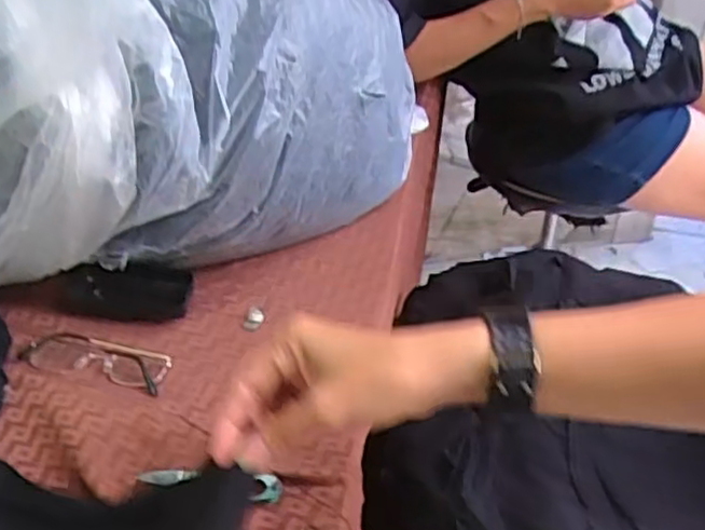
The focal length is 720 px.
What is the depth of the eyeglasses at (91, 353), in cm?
60.0
